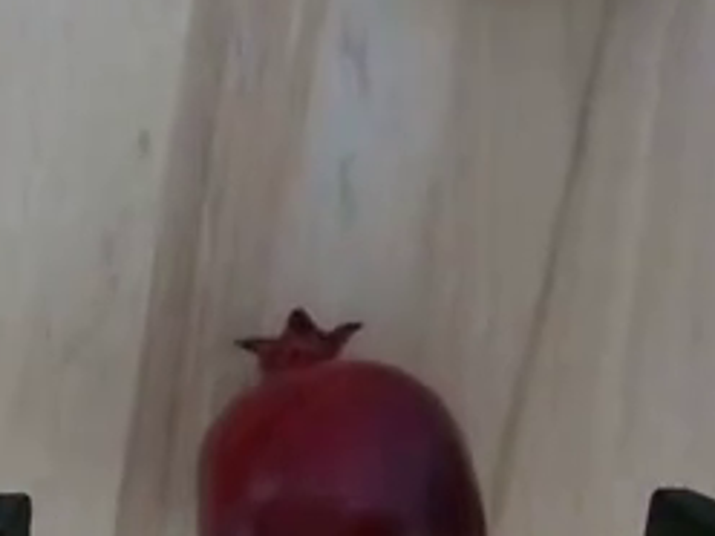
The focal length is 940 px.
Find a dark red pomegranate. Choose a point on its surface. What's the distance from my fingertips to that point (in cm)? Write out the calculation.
Where the fingertips would meet: pixel (336, 525), depth ≈ 11.0 cm
Dark red pomegranate: pixel (344, 502), depth ≈ 13.0 cm
Ahead = object depth - fingertip depth = 13.0 - 11.0 = 2.0 cm
Right of the fingertips ≈ 0.3 cm
Down from the fingertips ≈ 0.1 cm
Straight-line distance = √(ahead² + right² + down²) = √(2.0² + 0.3² + 0.1²) = 2.0 cm
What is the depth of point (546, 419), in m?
0.177
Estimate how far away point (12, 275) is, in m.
0.165
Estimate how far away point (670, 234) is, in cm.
17.4
